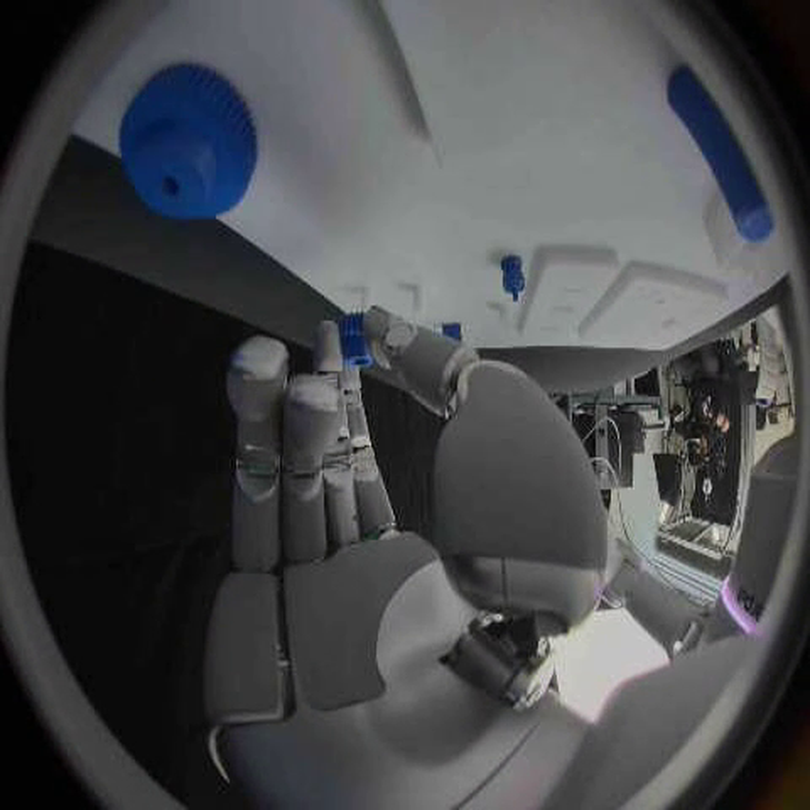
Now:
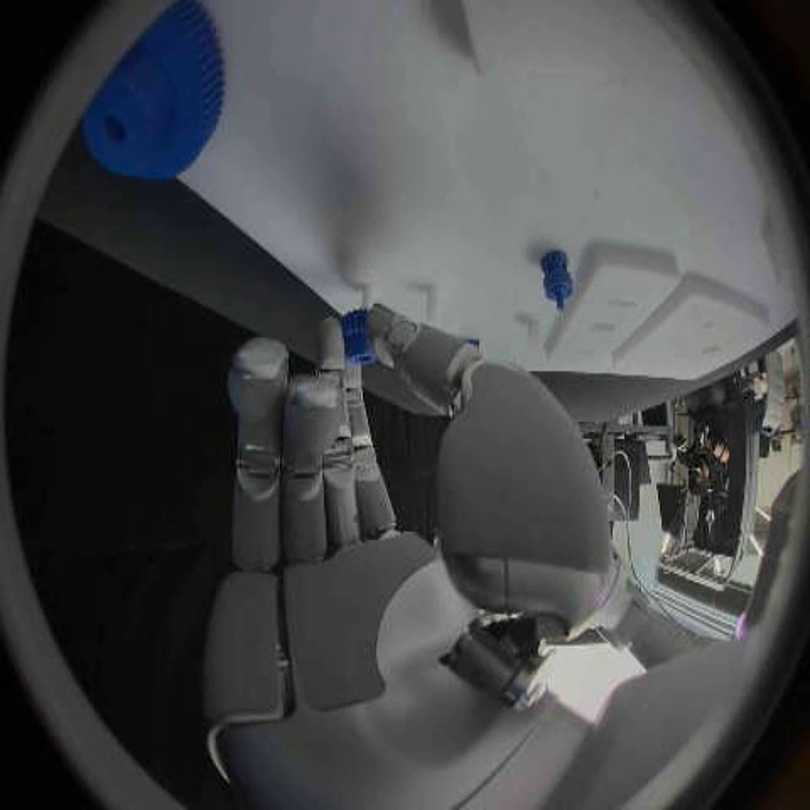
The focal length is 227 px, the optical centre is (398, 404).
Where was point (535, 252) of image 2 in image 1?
[496, 257]
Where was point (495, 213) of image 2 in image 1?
[460, 234]
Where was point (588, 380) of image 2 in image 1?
[563, 353]
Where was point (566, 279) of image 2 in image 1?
[519, 277]
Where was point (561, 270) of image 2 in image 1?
[515, 271]
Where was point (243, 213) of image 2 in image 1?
[265, 240]
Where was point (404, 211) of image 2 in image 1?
[392, 237]
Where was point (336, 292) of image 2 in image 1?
[335, 291]
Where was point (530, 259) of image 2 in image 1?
[492, 262]
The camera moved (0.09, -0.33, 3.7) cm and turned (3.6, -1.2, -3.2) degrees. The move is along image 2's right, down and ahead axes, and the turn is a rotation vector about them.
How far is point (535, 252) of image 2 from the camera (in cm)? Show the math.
Match in image 1: (496, 257)
Lens distortion: too large to triangulate
Estimated depth ≈ 8.7 cm
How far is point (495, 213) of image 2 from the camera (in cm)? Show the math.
Match in image 1: (460, 234)
Lens distortion: too large to triangulate
Estimated depth ≈ 7.5 cm
